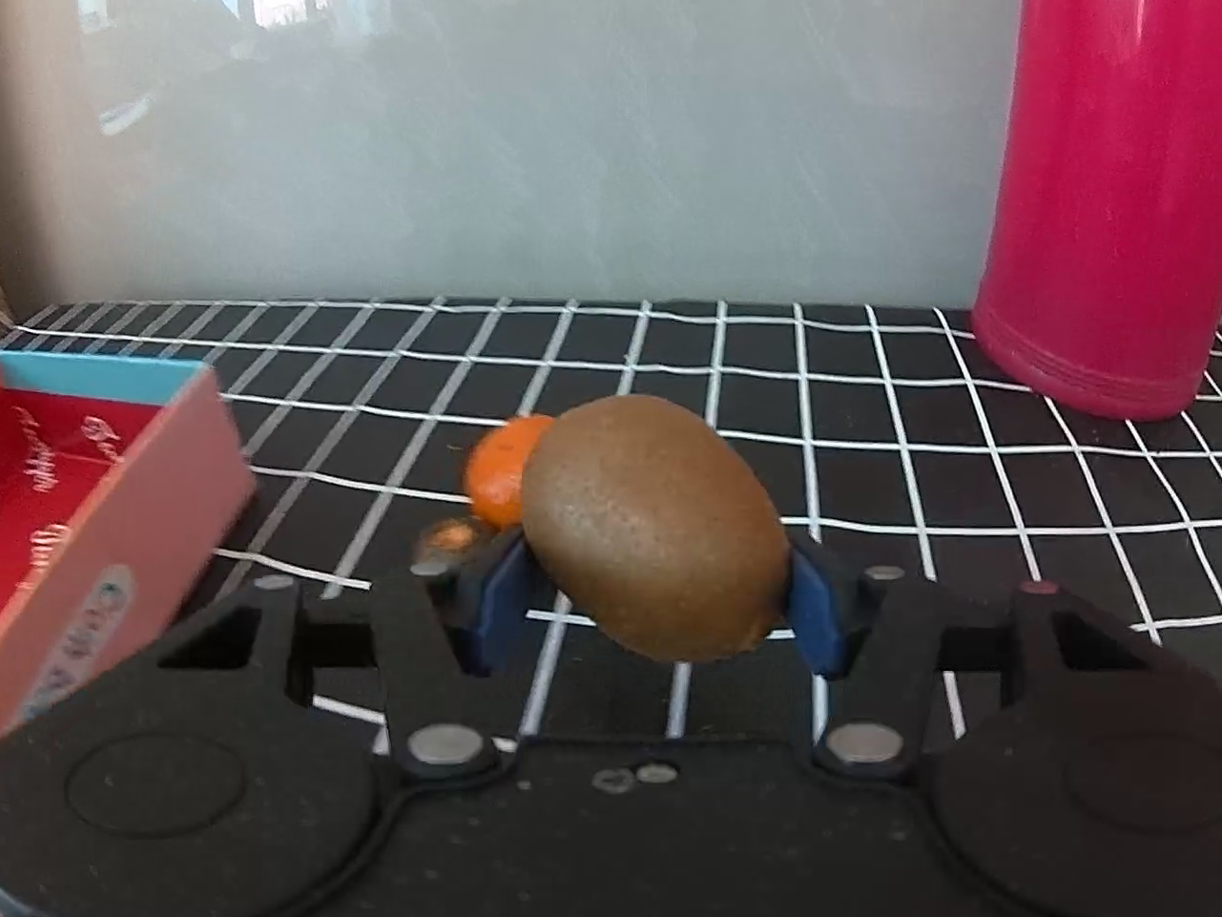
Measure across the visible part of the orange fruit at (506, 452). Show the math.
Real size ≈ 3.4 cm
Edge pixels: (484, 518), (519, 417)
Size in the image = √((519 - 484)² + (518 - 417)²) = 107 px
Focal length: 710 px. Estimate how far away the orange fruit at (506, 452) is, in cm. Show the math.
Depth = focal length × real size / size in the image = 710 × 3.4 / 107 = 22.6 cm
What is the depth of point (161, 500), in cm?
19.1
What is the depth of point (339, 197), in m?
0.402
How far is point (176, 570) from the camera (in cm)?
19.7
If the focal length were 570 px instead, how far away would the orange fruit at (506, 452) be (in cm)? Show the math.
Depth = focal length × real size / size in the image = 570 × 3.4 / 107 = 18.1 cm
